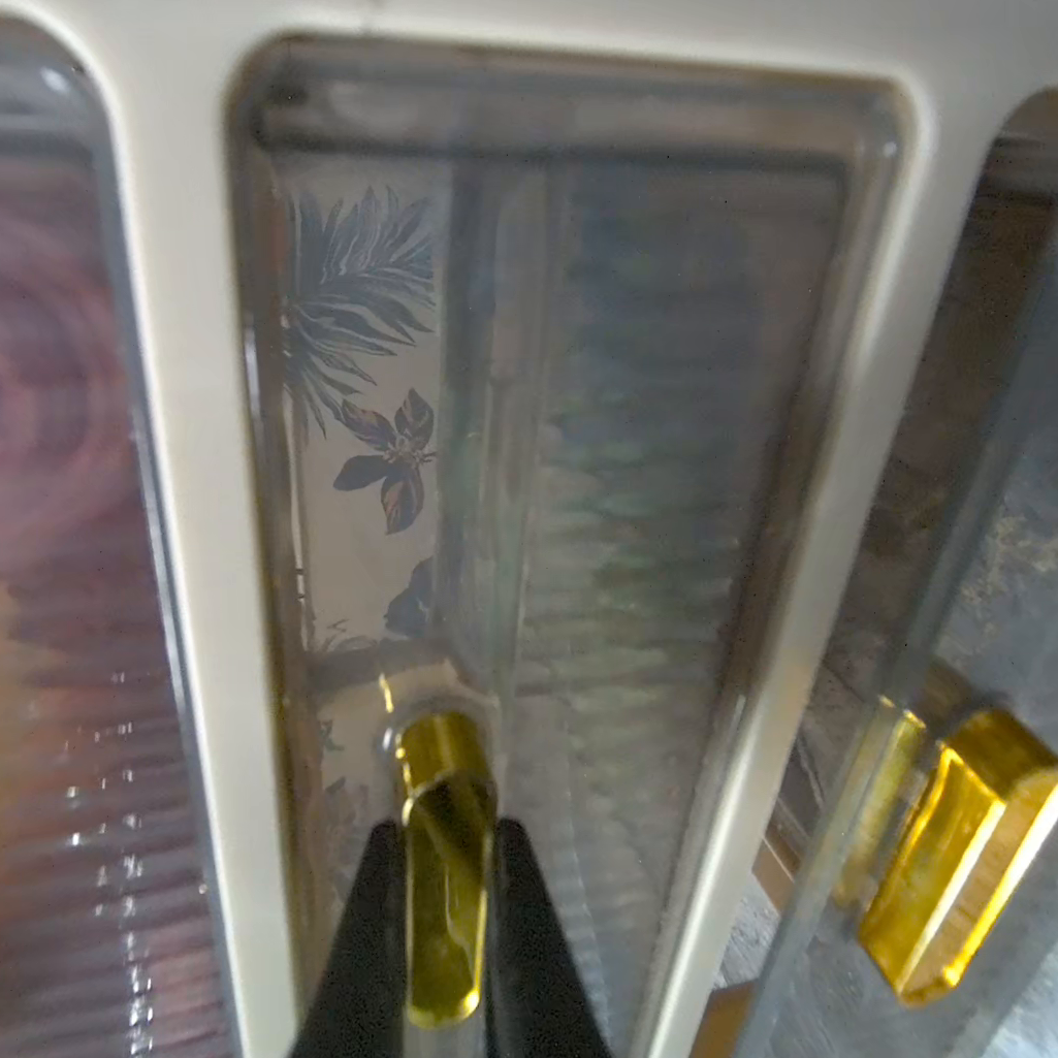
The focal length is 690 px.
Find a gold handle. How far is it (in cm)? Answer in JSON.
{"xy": [996, 797], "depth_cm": 10.1}
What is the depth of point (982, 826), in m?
0.10
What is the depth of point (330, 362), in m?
0.07
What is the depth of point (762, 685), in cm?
9.5
